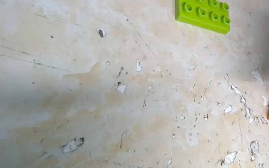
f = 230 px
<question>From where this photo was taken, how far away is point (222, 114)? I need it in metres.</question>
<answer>Roughly 0.222 metres from the viewpoint.</answer>
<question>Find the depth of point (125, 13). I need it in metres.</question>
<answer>I'd say 0.220 metres.</answer>
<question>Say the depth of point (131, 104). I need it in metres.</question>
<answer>It's 0.199 metres away.</answer>
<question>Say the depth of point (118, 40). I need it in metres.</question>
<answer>It's roughly 0.211 metres from the lens.</answer>
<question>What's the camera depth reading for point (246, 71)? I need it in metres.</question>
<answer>Maybe 0.247 metres.</answer>
